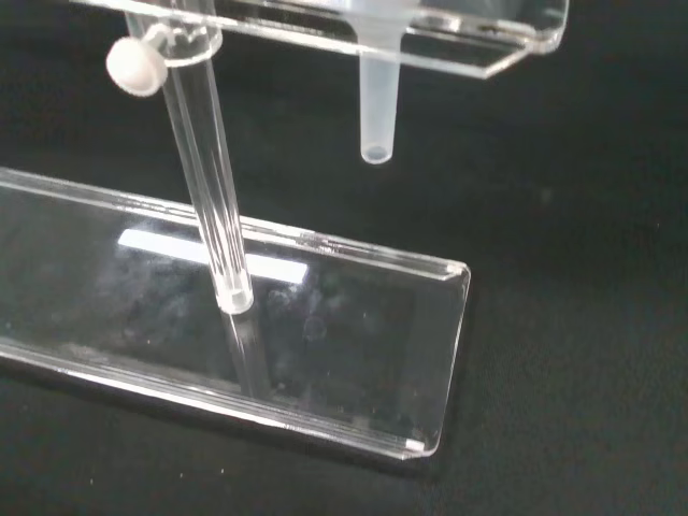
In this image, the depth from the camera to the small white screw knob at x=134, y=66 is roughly 16 cm.
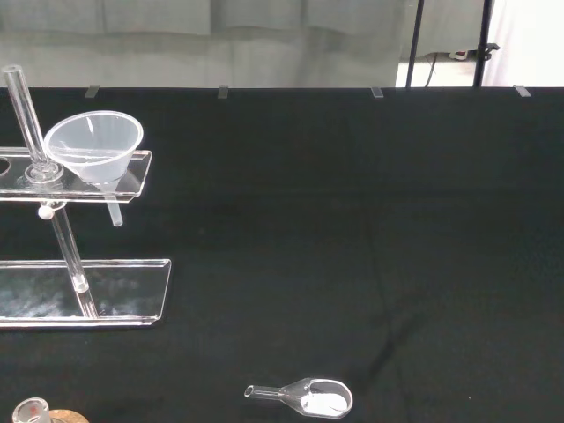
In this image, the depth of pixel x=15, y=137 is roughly 91 cm.
